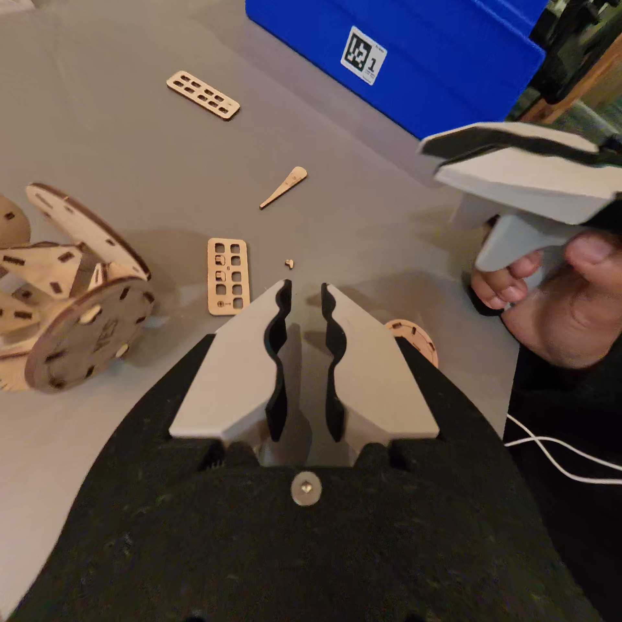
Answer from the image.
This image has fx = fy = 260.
### How far from the camera would you say the point at (124, 208) is? Use m. Leave out the unit.
0.165

### Has the point at (139, 173) got more than 0.1m of space between it and the camera?
yes

### From the point at (577, 403), how far is the point at (124, 208)? Use m. Leave out the unit.
0.357

### If I'm looking through this camera, how far away is the point at (390, 355)? Use m. Leave out the unit.
0.087

### Looking at this photo, what's the depth of the point at (67, 419)? Use m. Leave out the unit.
0.122

### Could you check which is nearer to the camera, the point at (128, 121) or the point at (196, 290)?
point at (196, 290)

### Estimate the distance from the camera to the point at (577, 403). Use m. Leave out the unit.
0.205

